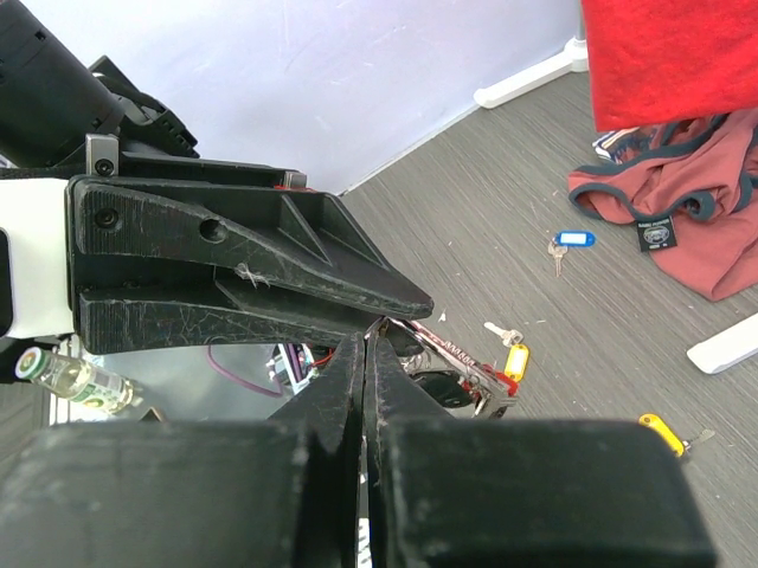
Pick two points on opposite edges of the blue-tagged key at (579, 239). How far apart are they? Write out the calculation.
Actual size: about 4.9 cm
Endpoints: (556, 239), (595, 239)
Apparent size = 595 - 556 = 39 px
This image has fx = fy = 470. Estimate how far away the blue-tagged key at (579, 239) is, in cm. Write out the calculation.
Depth = focal length * actual size / apparent size = 470 * 4.9 / 39 = 59.1 cm
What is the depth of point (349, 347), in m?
0.127
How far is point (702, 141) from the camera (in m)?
0.547
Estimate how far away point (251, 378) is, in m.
0.713
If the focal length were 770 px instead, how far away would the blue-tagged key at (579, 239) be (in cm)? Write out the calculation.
Depth = focal length * actual size / apparent size = 770 * 4.9 / 39 = 96.7 cm
